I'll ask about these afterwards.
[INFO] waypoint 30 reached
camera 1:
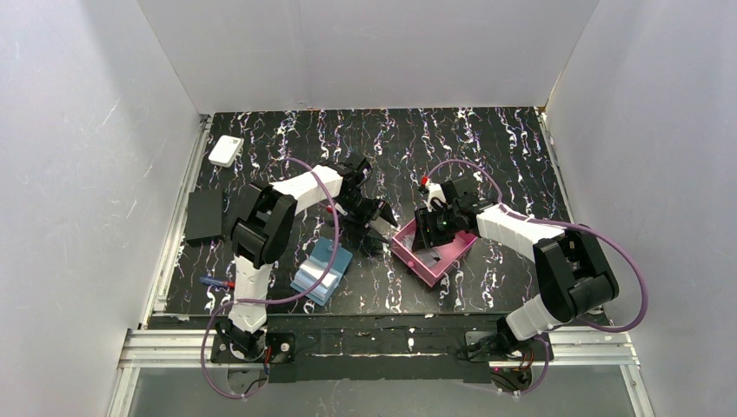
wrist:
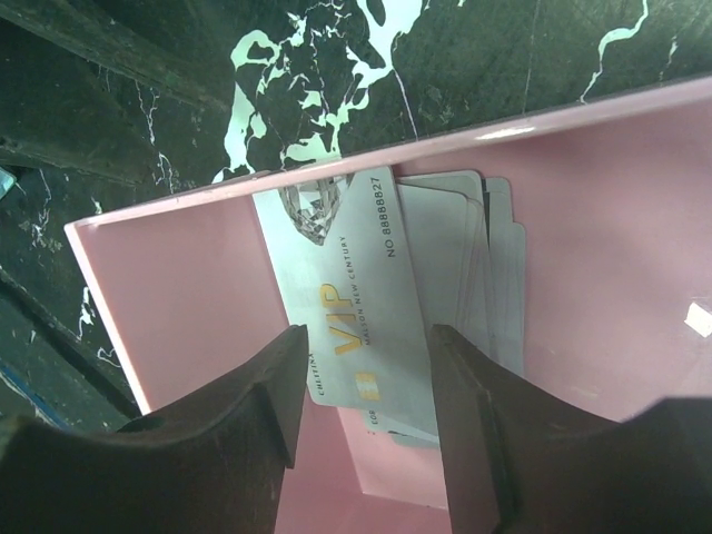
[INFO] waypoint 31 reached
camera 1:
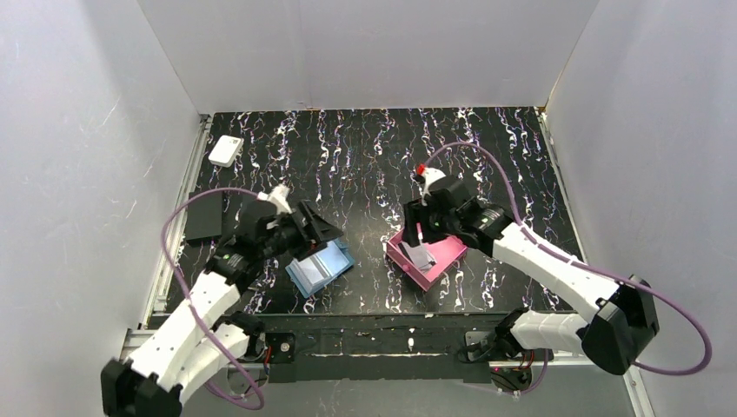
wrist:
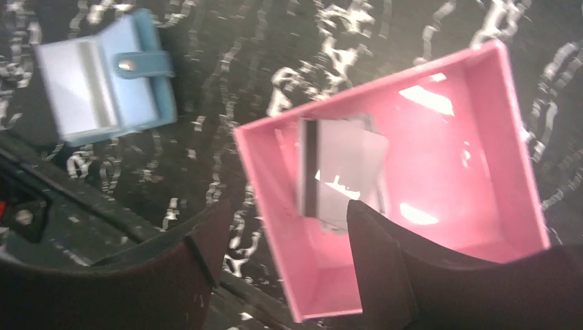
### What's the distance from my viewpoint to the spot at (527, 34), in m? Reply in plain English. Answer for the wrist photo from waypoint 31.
The scene depth at the spot at (527, 34) is 0.216 meters.

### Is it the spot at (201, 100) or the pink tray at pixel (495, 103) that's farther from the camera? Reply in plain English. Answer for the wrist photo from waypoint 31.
Of the two, the spot at (201, 100) and the pink tray at pixel (495, 103), the farther is the spot at (201, 100).

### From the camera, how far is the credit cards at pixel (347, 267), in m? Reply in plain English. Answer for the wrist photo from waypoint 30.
From where the picture was taken, the credit cards at pixel (347, 267) are about 0.175 meters away.

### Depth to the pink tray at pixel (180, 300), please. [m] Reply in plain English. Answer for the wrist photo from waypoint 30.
The pink tray at pixel (180, 300) is at a depth of 0.163 meters.

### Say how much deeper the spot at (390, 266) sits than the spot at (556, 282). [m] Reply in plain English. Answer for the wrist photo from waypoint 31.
Taking the spot at (556, 282) as the reference, the spot at (390, 266) is farther away by 0.049 meters.

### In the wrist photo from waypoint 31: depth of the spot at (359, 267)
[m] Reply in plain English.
The spot at (359, 267) is at a depth of 0.126 meters.

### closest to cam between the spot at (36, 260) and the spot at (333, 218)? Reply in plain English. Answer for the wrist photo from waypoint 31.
Of the spot at (36, 260) and the spot at (333, 218), nearest the camera position is the spot at (333, 218).

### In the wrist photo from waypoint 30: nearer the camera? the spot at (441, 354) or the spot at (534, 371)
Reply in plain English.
Of the spot at (441, 354) and the spot at (534, 371), nearest the camera position is the spot at (441, 354).

